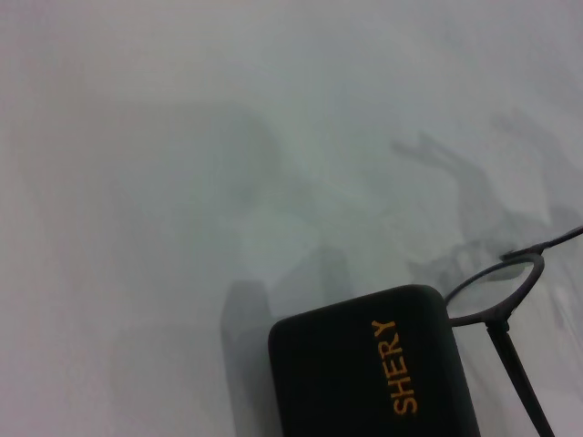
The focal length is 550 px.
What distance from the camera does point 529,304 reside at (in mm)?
352

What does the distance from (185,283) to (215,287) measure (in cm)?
1.4

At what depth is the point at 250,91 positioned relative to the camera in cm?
27.7

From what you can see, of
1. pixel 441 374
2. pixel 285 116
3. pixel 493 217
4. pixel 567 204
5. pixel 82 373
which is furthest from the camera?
pixel 567 204

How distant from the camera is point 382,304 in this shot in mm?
181

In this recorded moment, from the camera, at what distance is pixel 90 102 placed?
226 millimetres

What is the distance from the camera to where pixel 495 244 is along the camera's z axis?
0.353 meters

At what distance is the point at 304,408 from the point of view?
0.624 feet

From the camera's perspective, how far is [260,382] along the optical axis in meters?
0.227

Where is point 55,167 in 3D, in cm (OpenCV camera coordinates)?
(-8.6, -2.0, 20.9)

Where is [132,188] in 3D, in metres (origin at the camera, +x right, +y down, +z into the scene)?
(-0.061, -0.013, 0.224)

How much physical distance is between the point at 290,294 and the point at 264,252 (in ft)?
0.073

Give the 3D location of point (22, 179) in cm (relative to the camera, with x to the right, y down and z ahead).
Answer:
(-9.4, -1.5, 20.1)

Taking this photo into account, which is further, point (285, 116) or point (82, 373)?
point (285, 116)

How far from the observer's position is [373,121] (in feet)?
1.064

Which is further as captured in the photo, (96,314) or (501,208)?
(501,208)

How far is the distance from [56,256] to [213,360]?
7.1 cm

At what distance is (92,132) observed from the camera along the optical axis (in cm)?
22.2

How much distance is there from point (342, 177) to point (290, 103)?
47 mm

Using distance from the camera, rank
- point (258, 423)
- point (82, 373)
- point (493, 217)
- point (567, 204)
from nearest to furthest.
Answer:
point (82, 373)
point (258, 423)
point (493, 217)
point (567, 204)

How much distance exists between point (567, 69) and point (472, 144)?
0.651 ft

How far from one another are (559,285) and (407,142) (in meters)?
0.150
